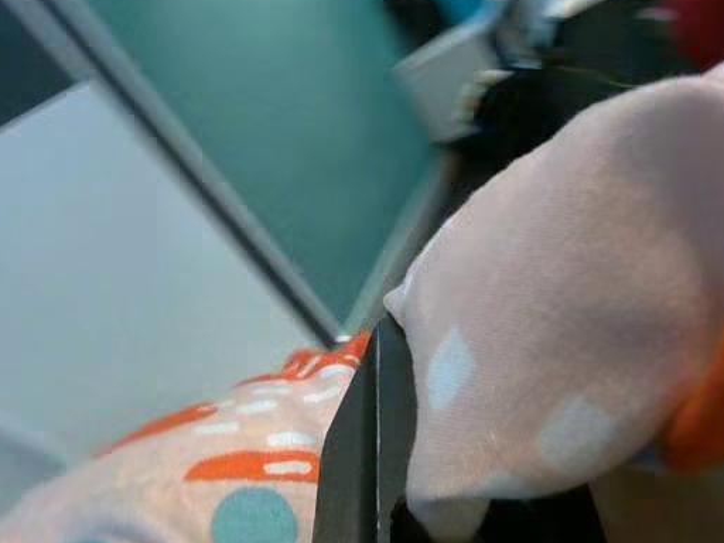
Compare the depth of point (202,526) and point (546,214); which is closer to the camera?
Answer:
point (546,214)
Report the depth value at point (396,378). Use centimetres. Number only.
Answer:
7.8
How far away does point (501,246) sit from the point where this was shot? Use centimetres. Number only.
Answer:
6.4
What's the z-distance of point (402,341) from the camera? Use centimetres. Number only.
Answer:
8.5
